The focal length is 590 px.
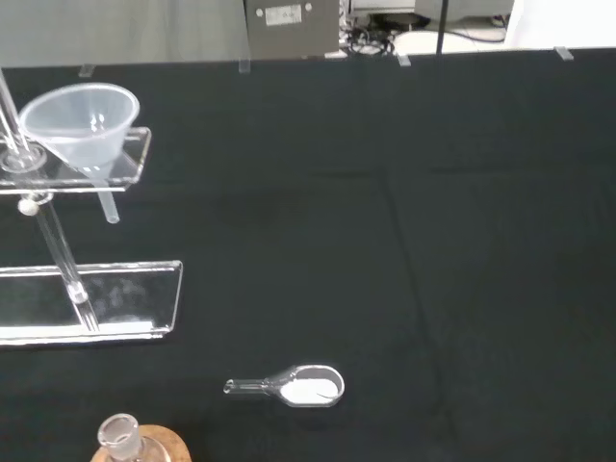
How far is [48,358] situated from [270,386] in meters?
0.214

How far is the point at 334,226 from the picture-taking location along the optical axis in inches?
27.57

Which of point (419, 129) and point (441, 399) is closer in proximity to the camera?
point (441, 399)

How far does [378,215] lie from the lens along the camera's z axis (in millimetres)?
715

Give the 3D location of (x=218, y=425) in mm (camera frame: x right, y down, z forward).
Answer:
(-79, 167, 509)

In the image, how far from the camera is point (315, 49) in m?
1.878

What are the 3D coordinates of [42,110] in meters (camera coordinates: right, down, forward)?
(-0.216, -0.099, 0.479)

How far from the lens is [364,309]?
60.6cm

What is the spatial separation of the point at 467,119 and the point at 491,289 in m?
0.340

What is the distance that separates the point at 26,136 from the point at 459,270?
44.4 centimetres

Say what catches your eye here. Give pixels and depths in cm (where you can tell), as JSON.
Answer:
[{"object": "small round flask", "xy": [121, 438], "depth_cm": 42.2}, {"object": "transparent funnel stand", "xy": [92, 308]}, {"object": "clear plastic funnel", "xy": [82, 120]}]

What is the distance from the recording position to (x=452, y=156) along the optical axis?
2.650ft

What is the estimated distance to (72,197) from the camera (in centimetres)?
73.8

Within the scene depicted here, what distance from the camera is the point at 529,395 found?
53.4 cm

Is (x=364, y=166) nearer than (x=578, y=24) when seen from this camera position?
Yes

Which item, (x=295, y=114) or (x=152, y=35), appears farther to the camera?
(x=152, y=35)

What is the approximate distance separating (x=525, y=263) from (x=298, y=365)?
0.931 feet

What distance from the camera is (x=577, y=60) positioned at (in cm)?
101.6
